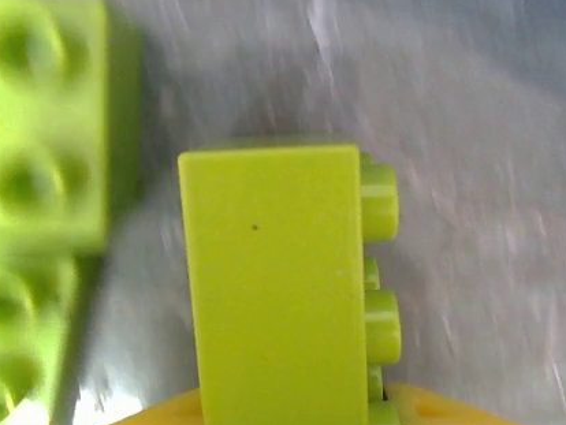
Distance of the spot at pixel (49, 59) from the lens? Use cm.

From where the picture was taken, the spot at pixel (49, 59) is about 6.8 centimetres away.

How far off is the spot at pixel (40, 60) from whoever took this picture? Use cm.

In this image, the depth of the spot at pixel (40, 60) is roughly 6.8 centimetres.

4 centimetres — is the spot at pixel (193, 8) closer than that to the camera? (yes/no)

No

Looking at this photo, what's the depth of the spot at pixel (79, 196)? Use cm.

Seen from the camera, the spot at pixel (79, 196) lies at a depth of 7.0 centimetres.

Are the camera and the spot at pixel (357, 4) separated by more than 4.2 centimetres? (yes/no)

Yes

